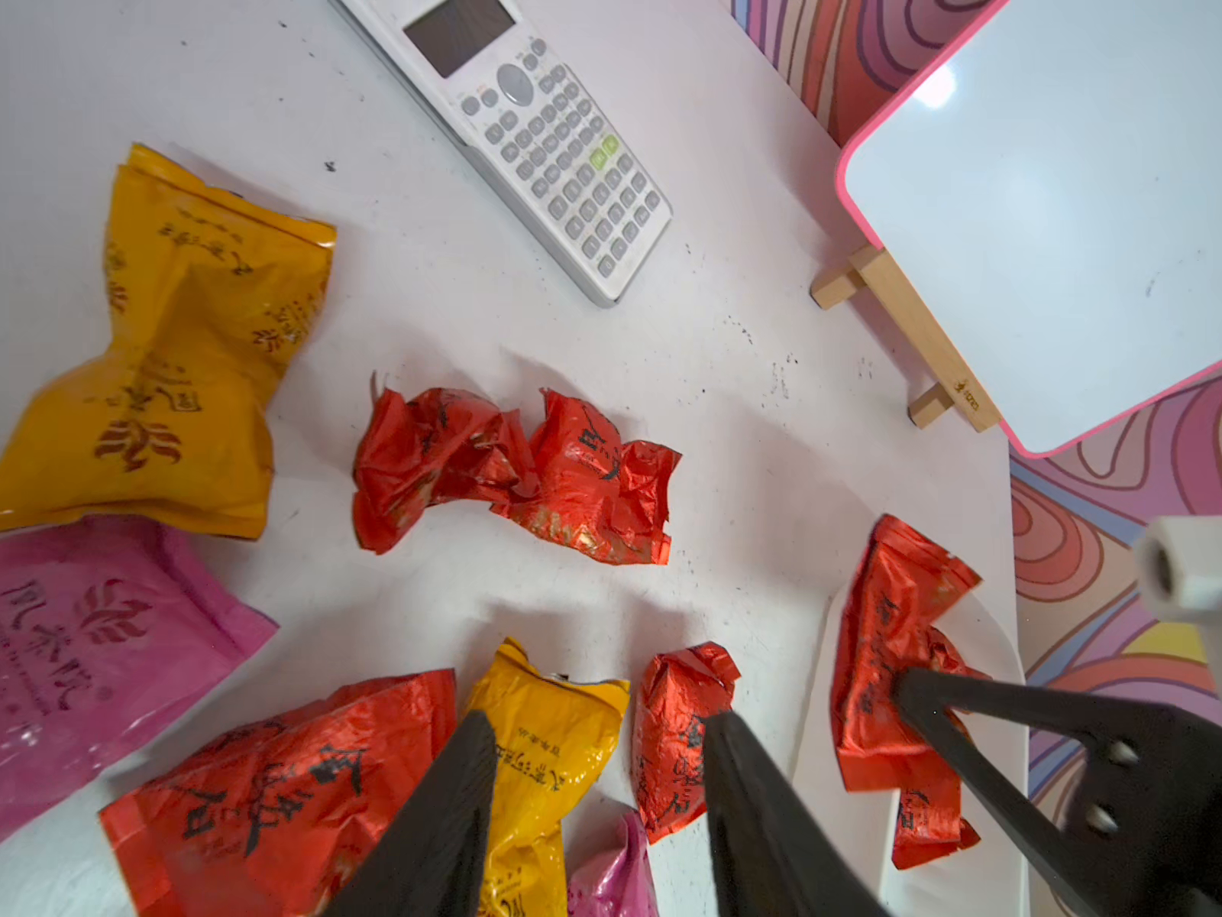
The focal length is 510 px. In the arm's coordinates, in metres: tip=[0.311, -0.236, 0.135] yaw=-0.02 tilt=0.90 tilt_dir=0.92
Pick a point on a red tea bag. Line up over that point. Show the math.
Red tea bag: at (690, 679)
Where the gripper would land: (443, 676)
Offset right in the image ≈ 0.113 m
Offset up in the image ≈ -0.014 m
Image right, in the arm's axes = (cos(yaw), sin(yaw)) = (cos(-0.02), sin(-0.02)) = (1.000, -0.020)
Image up, in the arm's axes = (-sin(yaw), cos(yaw)) = (0.020, 1.000)
Move = offset right × image right + offset up × image up = 0.113 × (1.000, -0.020) + (-0.014) × (0.020, 1.000) = (0.113, -0.016) m
Target = tip + move = (0.311, -0.236) + (0.113, -0.016) = (0.424, -0.252) m
Length of the move = √(0.113² + (-0.016)²) = 0.114 m
Lined up before the move (within 0.02 m)? 0.114 ≥ 0.02, so no
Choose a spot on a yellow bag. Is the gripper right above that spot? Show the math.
Yellow bag: at (145, 434)
Where the gripper would land: (443, 676)
Offset right in the image ≈ -0.077 m
Offset up in the image ≈ 0.059 m
Image right, in the arm's axes = (cos(yaw), sin(yaw)) = (cos(-0.02), sin(-0.02)) = (1.000, -0.020)
Image up, in the arm's axes = (-sin(yaw), cos(yaw)) = (0.020, 1.000)
Move = offset right × image right + offset up × image up = -0.077 × (1.000, -0.020) + 0.059 × (0.020, 1.000) = (-0.076, 0.061) m
Target = tip + move = (0.311, -0.236) + (-0.076, 0.061) = (0.235, -0.175) m
Length of the move = √((-0.076)² + 0.061²) = 0.097 m
Lined up (within 0.02 m)? 0.097 ≥ 0.02, so no
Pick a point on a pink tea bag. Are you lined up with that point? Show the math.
Pink tea bag: at (48, 644)
Where the gripper would land: (443, 676)
Offset right in the image ≈ -0.089 m
Offset up in the image ≈ 0.014 m
Image right, in the arm's axes = (cos(yaw), sin(yaw)) = (cos(-0.02), sin(-0.02)) = (1.000, -0.020)
Image up, in the arm's axes = (-sin(yaw), cos(yaw)) = (0.020, 1.000)
Move = offset right × image right + offset up × image up = -0.089 × (1.000, -0.020) + 0.014 × (0.020, 1.000) = (-0.089, 0.016) m
Target = tip + move = (0.311, -0.236) + (-0.089, 0.016) = (0.222, -0.220) m
Length of the move = √((-0.089)² + 0.016²) = 0.090 m
Lined up (within 0.02 m)? 0.090 ≥ 0.02, so no
